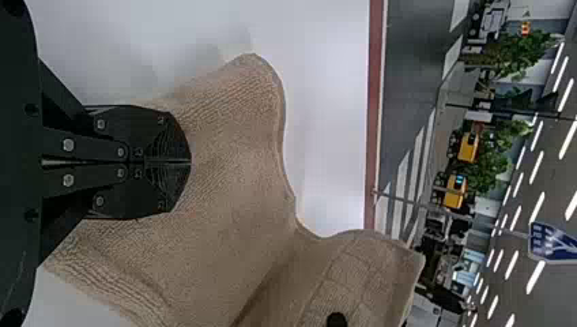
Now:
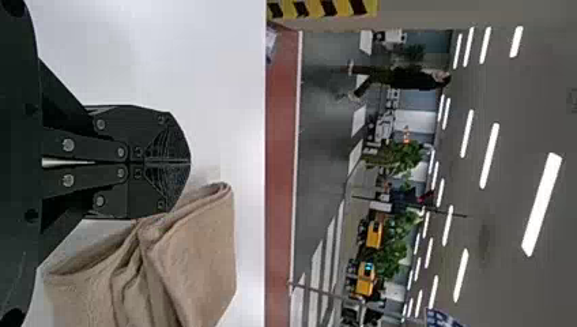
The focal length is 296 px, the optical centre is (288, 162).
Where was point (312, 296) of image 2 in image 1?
[397, 205]
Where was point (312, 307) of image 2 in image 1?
[396, 215]
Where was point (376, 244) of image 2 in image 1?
[470, 157]
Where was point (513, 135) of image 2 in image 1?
out of view
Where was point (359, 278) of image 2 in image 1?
[448, 191]
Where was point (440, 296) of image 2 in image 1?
[545, 213]
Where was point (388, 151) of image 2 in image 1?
[497, 48]
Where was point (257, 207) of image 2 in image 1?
[359, 79]
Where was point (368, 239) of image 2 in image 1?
[460, 151]
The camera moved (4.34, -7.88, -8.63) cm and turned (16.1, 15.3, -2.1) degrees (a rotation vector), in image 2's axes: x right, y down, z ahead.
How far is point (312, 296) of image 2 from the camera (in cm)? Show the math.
Same point in image 1: (397, 205)
Lens distortion: small
Corrected for the turn = (397, 205) rotated by (-16.1, -15.3, 2.1) degrees = (315, 294)
Shift in x = 315 − 312 = 3 px, too small to triangulate
Depth by eye ≈ 492.4 cm
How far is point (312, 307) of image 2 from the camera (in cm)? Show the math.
Same point in image 1: (396, 215)
Lens distortion: small
Corrected for the turn = (396, 215) rotated by (-16.1, -15.3, 2.1) degrees = (314, 305)
Shift in x = 314 − 312 = 2 px, too small to triangulate
Depth by eye ≈ 503.5 cm
